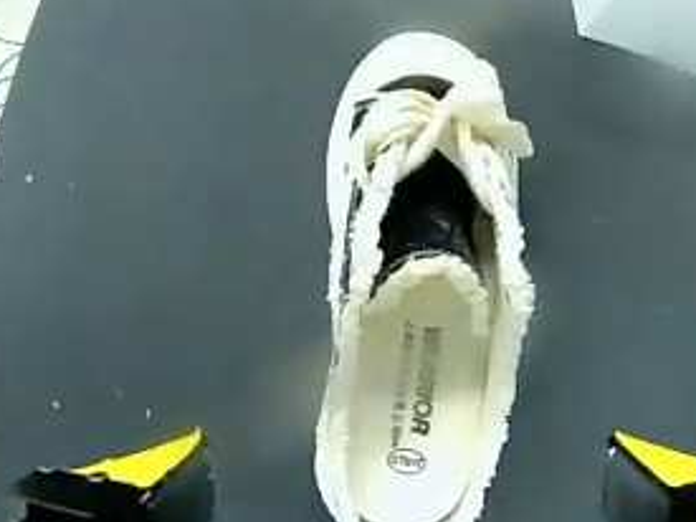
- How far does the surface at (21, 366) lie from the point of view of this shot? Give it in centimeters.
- Somewhere near 23.8 centimeters.
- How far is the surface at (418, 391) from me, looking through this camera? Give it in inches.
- I'd estimate 9.5 inches.
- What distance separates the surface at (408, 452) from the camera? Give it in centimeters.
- The camera is 23.0 centimeters from the surface at (408, 452).
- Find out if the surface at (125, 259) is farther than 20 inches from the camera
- no
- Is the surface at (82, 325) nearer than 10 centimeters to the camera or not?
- no
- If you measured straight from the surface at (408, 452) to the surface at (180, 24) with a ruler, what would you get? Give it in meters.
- It's about 0.278 meters.
